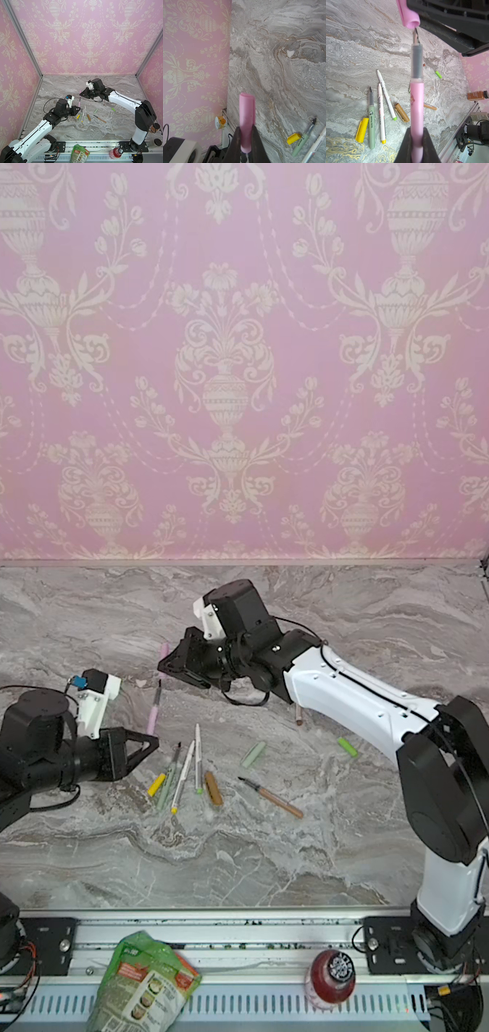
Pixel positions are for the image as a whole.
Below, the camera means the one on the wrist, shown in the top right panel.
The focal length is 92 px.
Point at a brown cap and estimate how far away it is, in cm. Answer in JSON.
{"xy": [401, 112], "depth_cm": 24.9}
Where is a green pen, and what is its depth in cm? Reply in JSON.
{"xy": [371, 120], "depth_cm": 19.7}
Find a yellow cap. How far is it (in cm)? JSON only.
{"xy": [362, 129], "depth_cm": 18.3}
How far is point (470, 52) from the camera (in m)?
0.110
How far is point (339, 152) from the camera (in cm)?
16.2
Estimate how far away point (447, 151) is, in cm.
34.5
